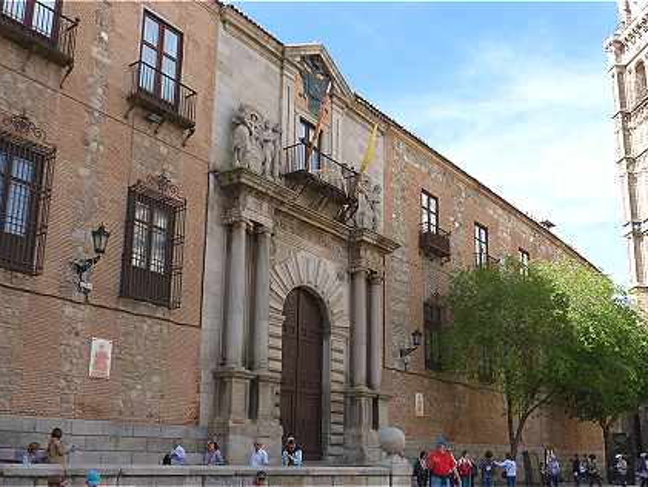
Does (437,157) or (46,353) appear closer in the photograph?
(46,353)

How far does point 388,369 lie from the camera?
80.8ft

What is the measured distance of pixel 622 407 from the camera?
1357 inches

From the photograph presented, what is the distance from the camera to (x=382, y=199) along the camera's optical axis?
2604cm

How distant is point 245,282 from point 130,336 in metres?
3.82

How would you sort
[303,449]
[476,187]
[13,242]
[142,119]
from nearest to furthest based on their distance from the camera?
[13,242] → [142,119] → [303,449] → [476,187]

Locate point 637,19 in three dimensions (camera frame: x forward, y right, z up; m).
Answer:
(68.38, 27.85, 19.87)

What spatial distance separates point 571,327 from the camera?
26858mm

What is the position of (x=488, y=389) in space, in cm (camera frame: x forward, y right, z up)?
(3000, 637, -563)

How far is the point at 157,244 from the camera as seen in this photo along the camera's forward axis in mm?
17458

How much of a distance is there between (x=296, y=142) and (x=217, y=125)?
128 inches

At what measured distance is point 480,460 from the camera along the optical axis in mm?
28530

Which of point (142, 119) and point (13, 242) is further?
point (142, 119)

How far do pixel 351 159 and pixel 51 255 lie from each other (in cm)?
1214

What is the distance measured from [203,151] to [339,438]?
28.9 ft

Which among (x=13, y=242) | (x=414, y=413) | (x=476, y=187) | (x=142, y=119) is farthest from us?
(x=476, y=187)

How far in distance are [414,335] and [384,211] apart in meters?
4.21

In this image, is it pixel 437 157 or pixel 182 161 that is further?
pixel 437 157

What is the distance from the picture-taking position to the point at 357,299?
23.4 meters

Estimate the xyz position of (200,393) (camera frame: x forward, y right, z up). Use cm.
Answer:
(1785, -280, -341)

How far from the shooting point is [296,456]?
59.7 feet

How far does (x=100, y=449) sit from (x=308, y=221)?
891cm

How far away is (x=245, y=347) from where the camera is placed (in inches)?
751
